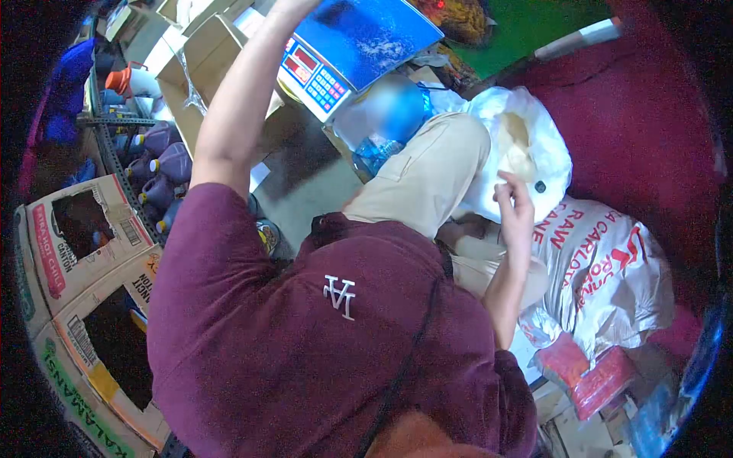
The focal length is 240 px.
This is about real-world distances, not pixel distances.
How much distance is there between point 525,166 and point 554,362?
127.0 cm

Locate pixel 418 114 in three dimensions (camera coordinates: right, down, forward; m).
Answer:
(0.115, -0.326, 0.562)

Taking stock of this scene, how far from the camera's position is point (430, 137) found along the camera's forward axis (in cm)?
39.7

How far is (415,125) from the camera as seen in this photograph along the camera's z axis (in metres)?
0.57

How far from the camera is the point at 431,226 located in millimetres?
464

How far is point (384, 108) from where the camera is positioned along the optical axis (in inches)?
22.07

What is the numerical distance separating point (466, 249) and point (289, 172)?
2.180 ft

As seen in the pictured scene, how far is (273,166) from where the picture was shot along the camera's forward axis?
2.614 feet

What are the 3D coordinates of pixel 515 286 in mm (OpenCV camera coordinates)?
(228, 81, 329)

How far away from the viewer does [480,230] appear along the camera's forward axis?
2.454ft

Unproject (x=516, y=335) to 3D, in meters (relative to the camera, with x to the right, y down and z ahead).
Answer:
(0.880, 0.620, 1.179)

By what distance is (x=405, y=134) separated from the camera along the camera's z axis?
58.3 centimetres

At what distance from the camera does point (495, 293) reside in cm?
36.1

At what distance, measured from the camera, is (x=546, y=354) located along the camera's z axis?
1064 millimetres
